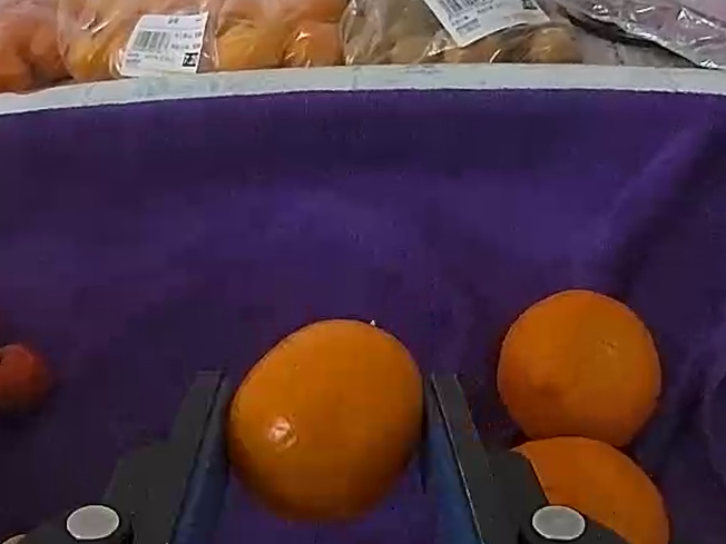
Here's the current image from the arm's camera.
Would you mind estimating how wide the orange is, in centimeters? 3.4 cm.
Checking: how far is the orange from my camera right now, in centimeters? 10.1 cm.
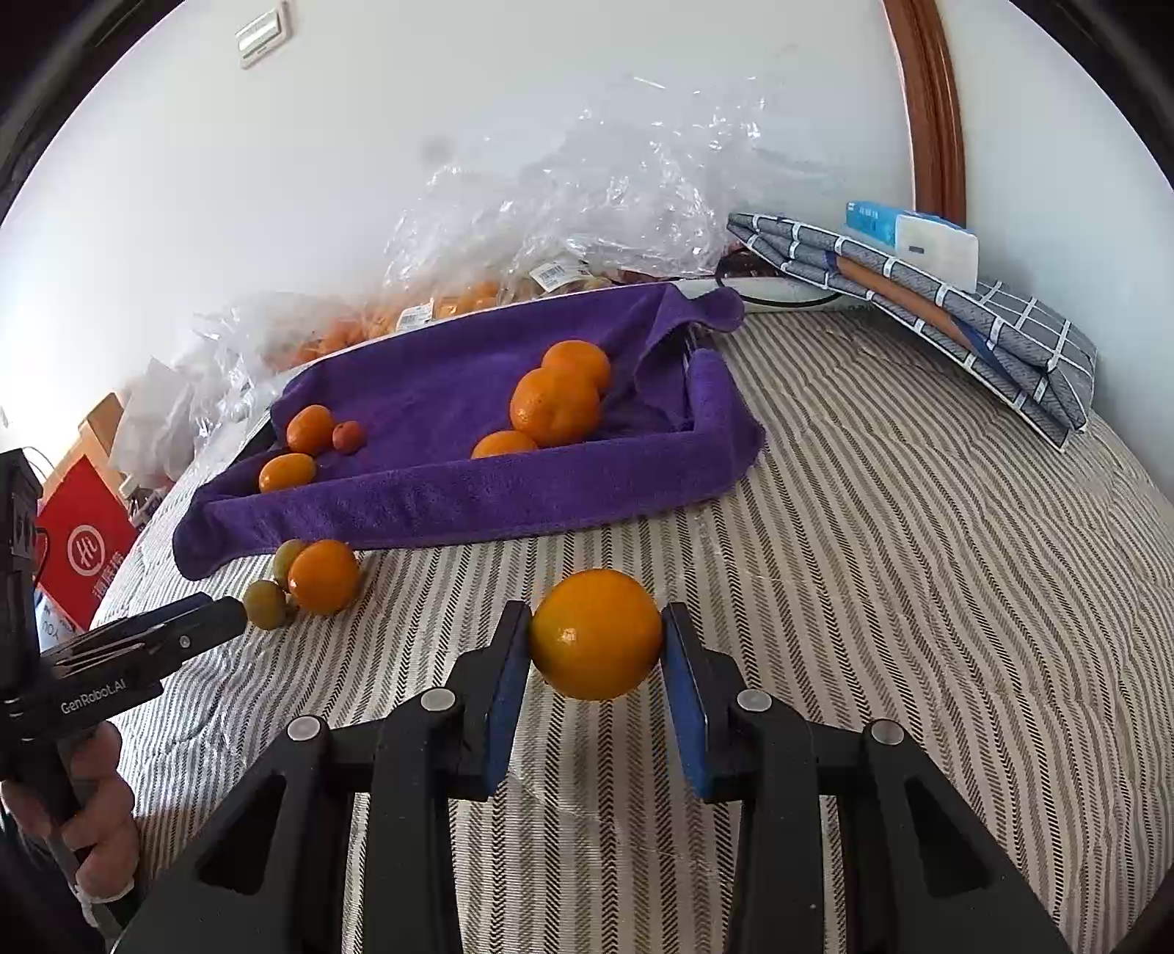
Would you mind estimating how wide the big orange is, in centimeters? 3.3 cm.
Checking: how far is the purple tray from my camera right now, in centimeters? 18.5 cm.
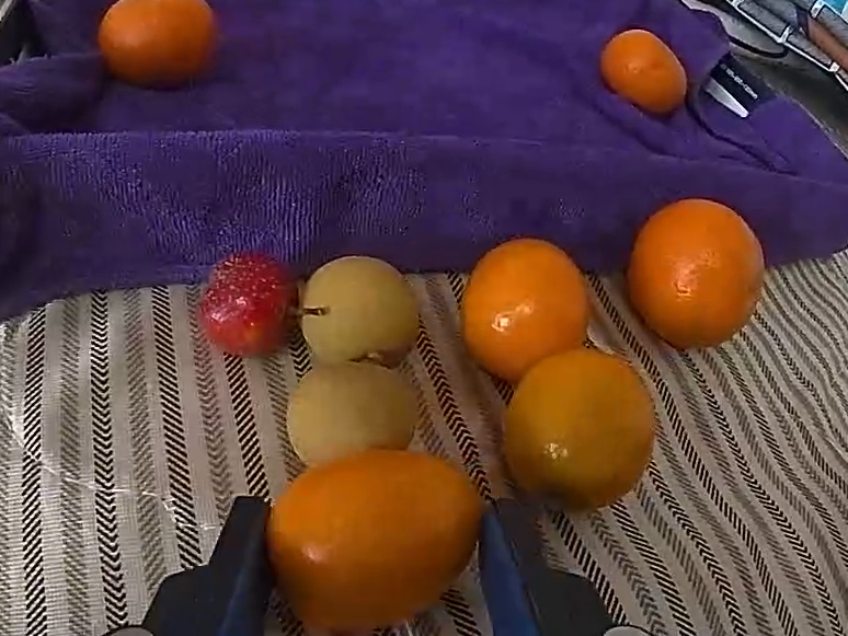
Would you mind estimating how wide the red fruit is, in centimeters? 2.1 cm.
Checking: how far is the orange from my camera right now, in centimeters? 10.3 cm.
